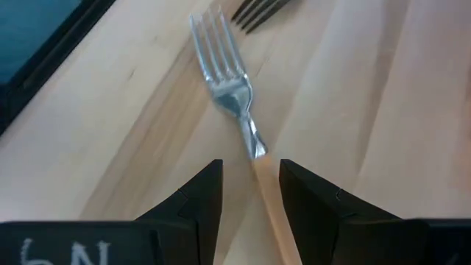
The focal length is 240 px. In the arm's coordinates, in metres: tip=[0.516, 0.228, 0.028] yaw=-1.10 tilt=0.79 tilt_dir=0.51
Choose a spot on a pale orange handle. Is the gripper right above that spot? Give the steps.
Pale orange handle: at (269, 185)
Where the gripper would land: (255, 178)
Error right in the picture ≈ 0.007 m
Error up in the picture ≈ -0.004 m
Picture right, in the arm's axes = (cos(yaw), sin(yaw)) = (cos(-1.10), sin(-1.10)) = (0.454, -0.891)
Picture up, in the arm's axes = (-sin(yaw), cos(yaw)) = (0.891, 0.454)
Move = error right × picture right + error up × picture up = 0.007 × (0.454, -0.891) + (-0.004) × (0.891, 0.454) = (0.000, -0.008) m
Target = tip + move = (0.516, 0.228) + (0.000, -0.008) = (0.516, 0.220) m
Length of the move = √(0.000² + (-0.008)²) = 0.008 m
Lined up (within 0.02 m)? 0.008 < 0.02, so yes
